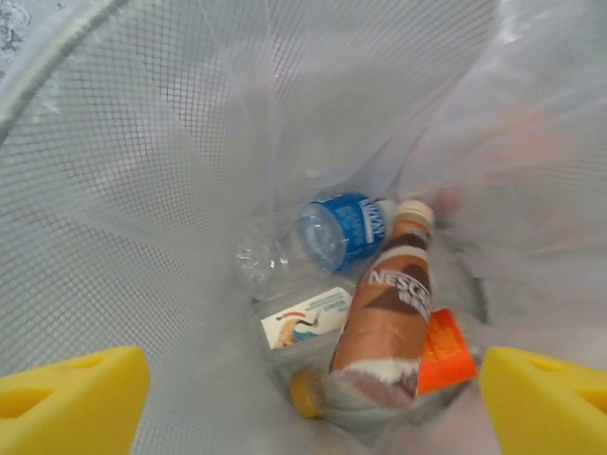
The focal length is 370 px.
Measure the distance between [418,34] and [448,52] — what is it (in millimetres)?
16

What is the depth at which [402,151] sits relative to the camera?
0.242 m

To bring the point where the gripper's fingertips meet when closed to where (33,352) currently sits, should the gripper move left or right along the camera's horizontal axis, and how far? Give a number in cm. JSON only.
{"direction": "left", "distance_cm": 10.1}

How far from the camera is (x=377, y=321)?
0.222 m

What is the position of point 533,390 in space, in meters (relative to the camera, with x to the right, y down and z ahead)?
(0.044, 0.032, 0.072)

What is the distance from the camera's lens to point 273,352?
0.301 metres

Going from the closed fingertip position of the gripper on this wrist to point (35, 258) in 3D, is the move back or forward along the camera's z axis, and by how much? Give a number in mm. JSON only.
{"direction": "forward", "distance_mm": 52}

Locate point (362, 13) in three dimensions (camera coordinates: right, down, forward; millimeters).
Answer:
(25, -98, 169)

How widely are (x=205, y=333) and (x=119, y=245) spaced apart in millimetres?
86

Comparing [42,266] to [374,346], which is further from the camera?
[374,346]

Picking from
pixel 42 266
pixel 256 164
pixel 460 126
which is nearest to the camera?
pixel 42 266

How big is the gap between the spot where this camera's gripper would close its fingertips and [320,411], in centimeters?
24.4

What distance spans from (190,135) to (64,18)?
7.7 cm

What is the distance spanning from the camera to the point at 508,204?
21.2 cm

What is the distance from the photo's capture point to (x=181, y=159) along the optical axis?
0.211m

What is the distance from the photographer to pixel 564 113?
0.465 ft

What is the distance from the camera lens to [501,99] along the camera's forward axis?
16.0cm

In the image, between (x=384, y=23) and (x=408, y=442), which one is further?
(x=408, y=442)

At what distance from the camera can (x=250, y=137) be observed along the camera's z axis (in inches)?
9.13

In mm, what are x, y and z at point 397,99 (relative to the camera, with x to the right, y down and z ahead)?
(52, -74, 214)

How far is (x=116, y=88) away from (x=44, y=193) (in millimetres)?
53

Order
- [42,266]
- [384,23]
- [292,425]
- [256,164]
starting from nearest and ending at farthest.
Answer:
[42,266]
[384,23]
[256,164]
[292,425]

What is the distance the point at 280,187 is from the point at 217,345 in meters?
0.121

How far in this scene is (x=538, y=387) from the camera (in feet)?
0.231

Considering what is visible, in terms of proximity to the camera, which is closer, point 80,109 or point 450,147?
point 80,109

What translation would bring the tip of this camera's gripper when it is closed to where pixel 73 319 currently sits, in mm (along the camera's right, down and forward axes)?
(-99, 3, 60)

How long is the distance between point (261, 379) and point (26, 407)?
23.3 centimetres
